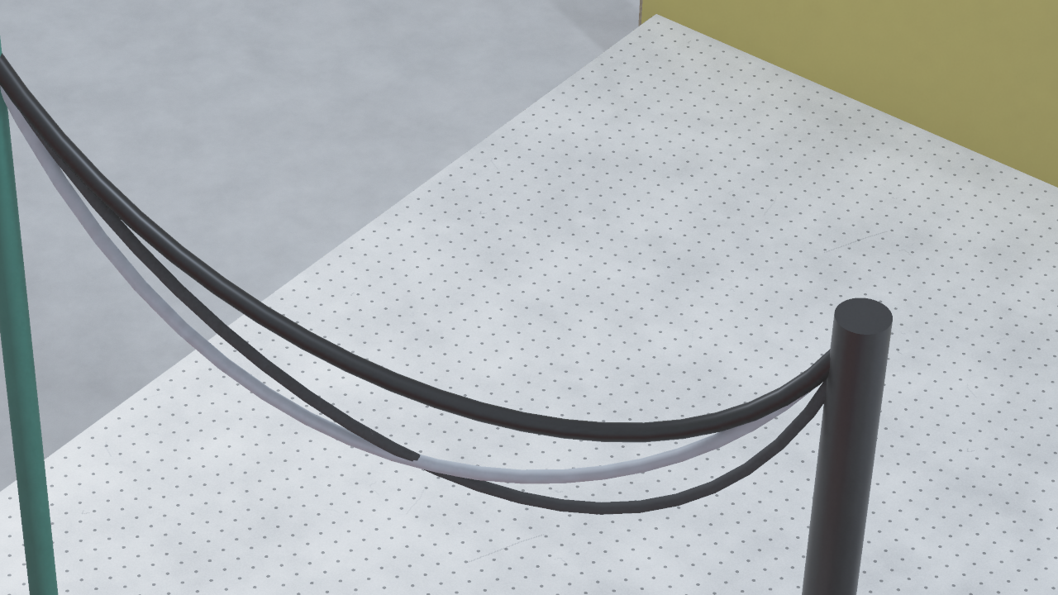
Relative to the camera, the surface at (712,254) sits at a depth of 1.81 m.
The actual distance between the surface at (82,446) and the surface at (853,475) is close to 0.56 m.
The surface at (191,285) sits 2.84 m from the camera.
The estimated distance from the surface at (712,254) to the surface at (64,559) is 0.46 m.
